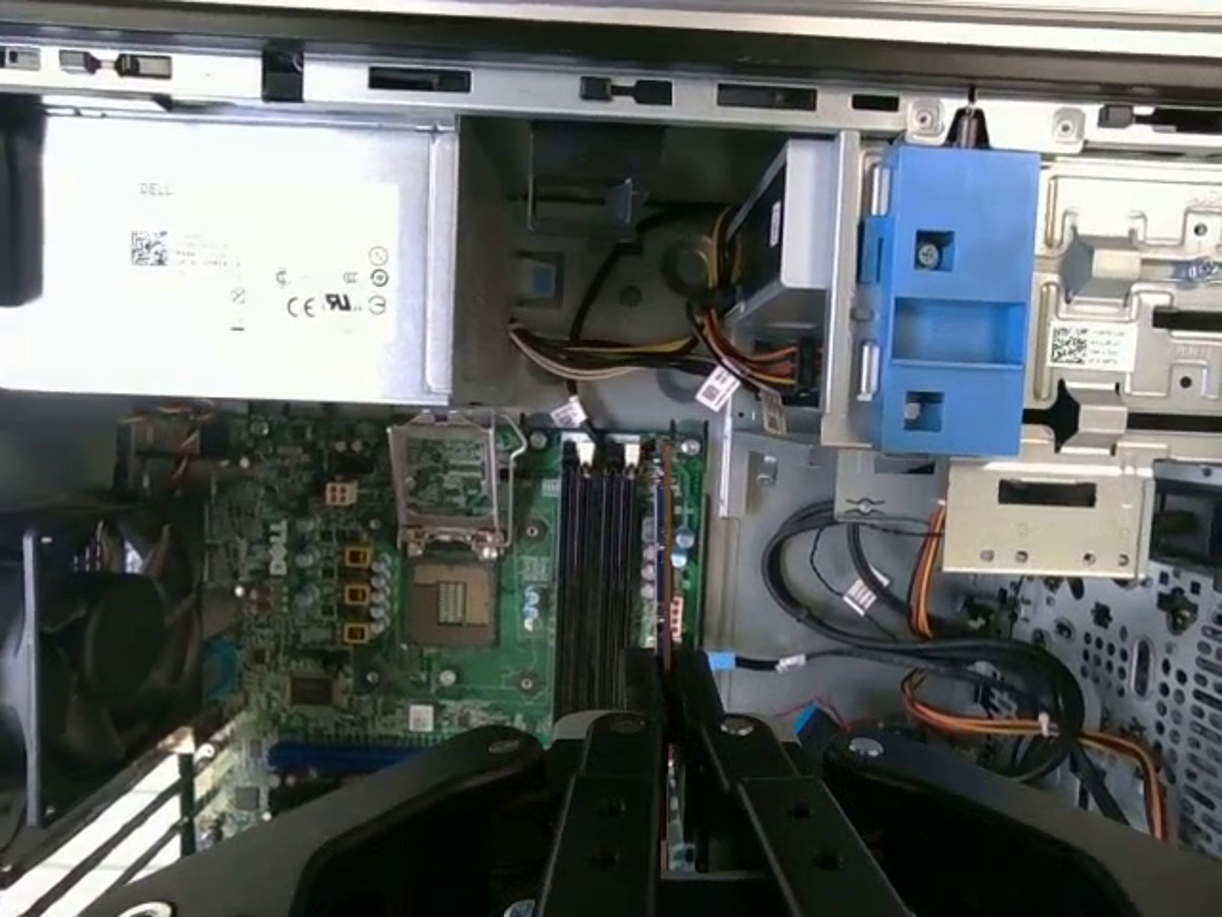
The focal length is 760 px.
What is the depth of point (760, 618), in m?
0.380
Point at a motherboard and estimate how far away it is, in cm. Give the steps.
Pixel: (440, 574)
Edges: (239, 624), (697, 629)
Size in pixels = √((697 - 239)² + (629 - 624)²) = 458 px
Physical size ≈ 22.2 cm
Distance = focal length · physical size / size in pixels = 760 · 22.2 / 458 = 36.8 cm
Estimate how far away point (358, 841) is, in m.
0.086
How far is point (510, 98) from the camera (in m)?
0.198
